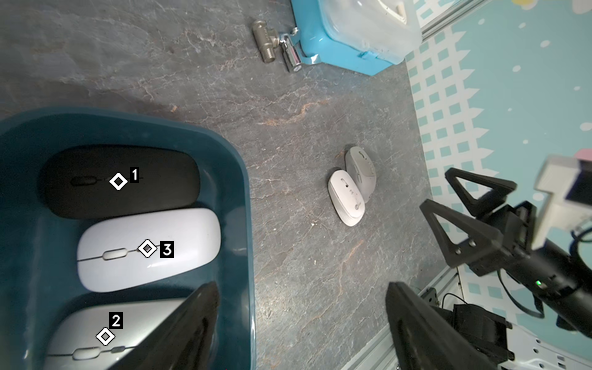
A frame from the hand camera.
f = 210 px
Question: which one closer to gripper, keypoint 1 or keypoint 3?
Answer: Keypoint 3

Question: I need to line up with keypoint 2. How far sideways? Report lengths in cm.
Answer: Left 15.1 centimeters

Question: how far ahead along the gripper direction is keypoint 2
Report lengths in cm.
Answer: Approximately 3.1 centimeters

